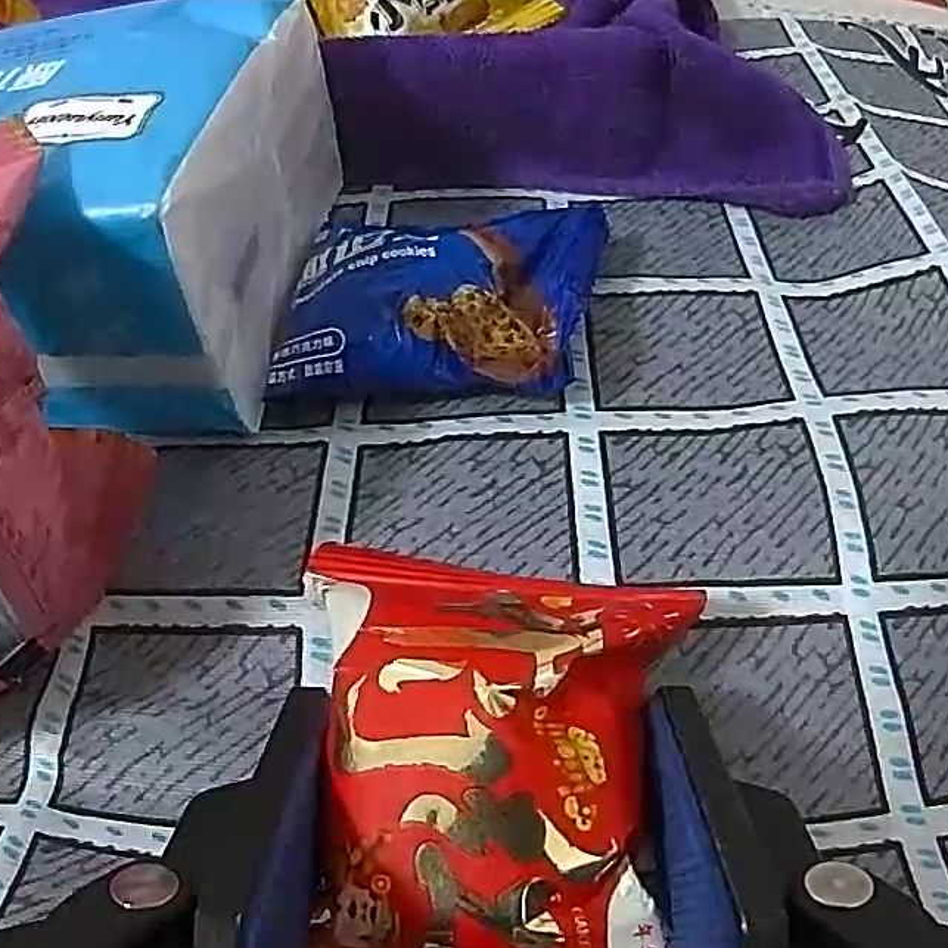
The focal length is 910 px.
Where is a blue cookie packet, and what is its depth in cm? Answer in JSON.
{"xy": [469, 307], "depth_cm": 16.4}
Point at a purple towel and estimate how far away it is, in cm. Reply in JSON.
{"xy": [624, 102], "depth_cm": 19.2}
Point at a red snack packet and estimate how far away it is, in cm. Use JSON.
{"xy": [485, 913], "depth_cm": 8.9}
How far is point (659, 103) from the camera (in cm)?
19.2
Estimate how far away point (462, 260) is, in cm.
16.7
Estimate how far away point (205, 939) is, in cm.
6.9
